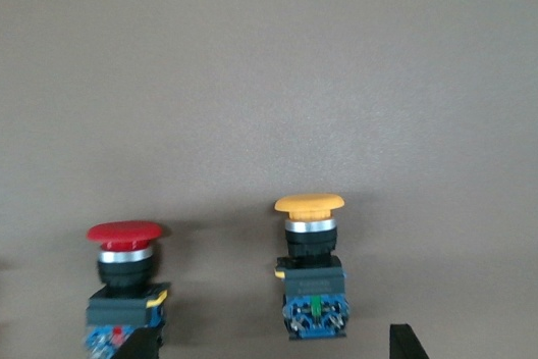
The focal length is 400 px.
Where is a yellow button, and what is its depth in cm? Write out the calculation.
Position in the image: (314, 207)
Opposite edges: (275, 208), (335, 208)
Apparent size = 335 − 275 = 60 px
Physical size ≈ 3.4 cm
Distance = focal length × physical size ÷ apparent size = 400 × 3.4 ÷ 60 = 22.7 cm
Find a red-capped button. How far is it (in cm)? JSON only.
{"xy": [117, 236], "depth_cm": 21.4}
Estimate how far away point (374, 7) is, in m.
0.246
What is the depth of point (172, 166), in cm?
24.3
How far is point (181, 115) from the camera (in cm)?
24.3
